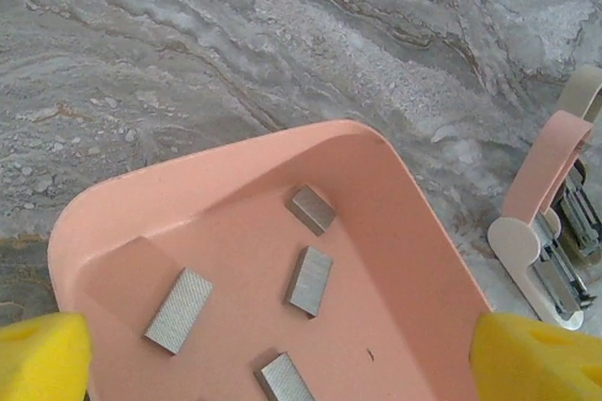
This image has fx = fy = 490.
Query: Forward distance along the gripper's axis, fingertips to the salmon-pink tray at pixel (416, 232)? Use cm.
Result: 8.8
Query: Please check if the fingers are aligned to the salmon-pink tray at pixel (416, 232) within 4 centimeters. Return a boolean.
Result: False
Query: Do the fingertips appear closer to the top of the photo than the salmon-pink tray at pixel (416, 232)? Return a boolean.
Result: False
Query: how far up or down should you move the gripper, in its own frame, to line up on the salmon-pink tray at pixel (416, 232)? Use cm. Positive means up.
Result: -3.5
